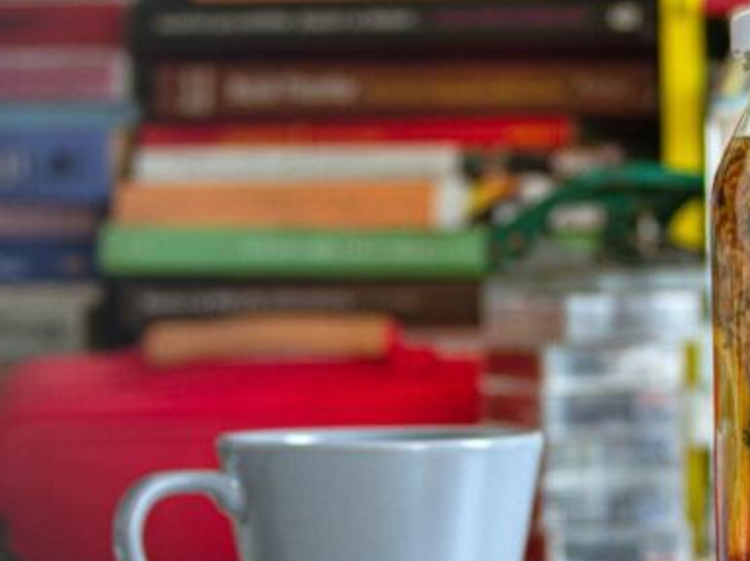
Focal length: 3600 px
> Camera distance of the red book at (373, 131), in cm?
149.0cm
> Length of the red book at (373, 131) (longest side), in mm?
180mm
